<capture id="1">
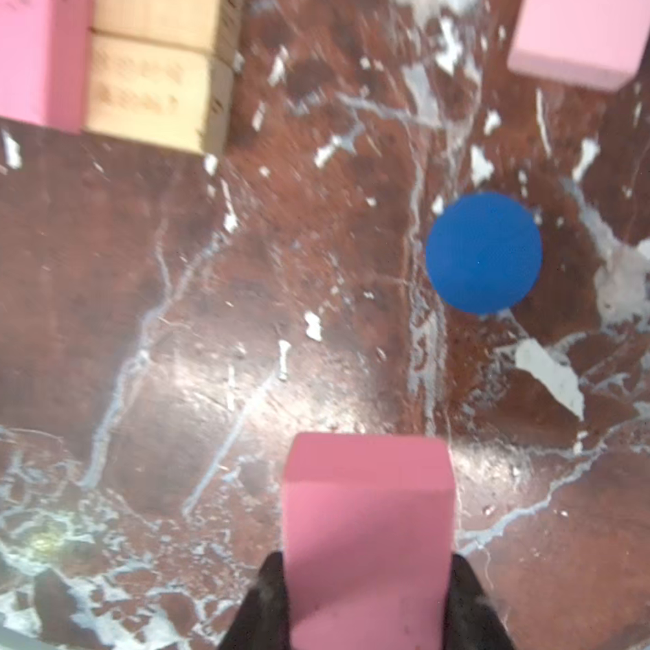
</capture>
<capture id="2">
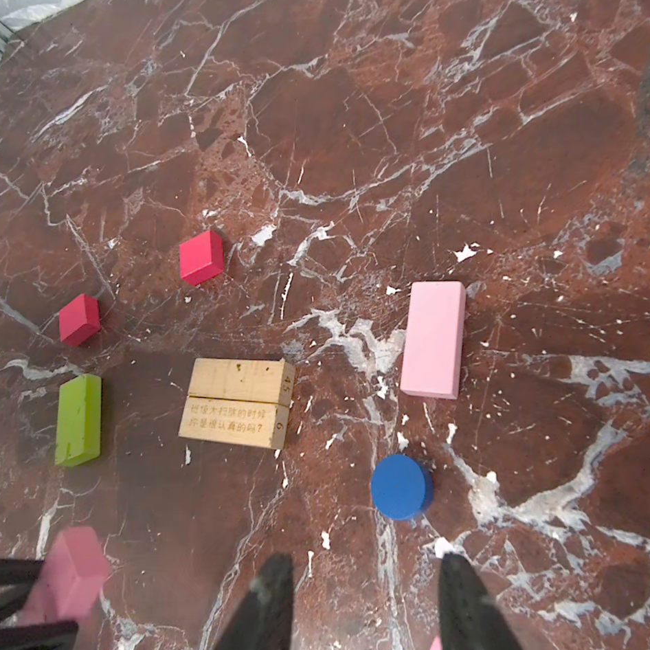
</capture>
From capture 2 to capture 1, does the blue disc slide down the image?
no
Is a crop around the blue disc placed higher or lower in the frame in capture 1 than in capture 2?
higher
